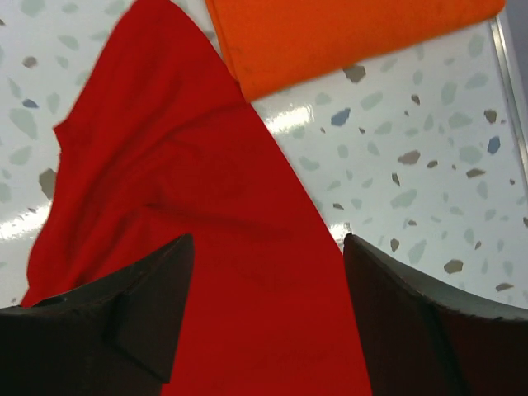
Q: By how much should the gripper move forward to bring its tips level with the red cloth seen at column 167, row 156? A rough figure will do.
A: Approximately 118 millimeters.
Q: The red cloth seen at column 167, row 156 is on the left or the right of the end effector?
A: Left.
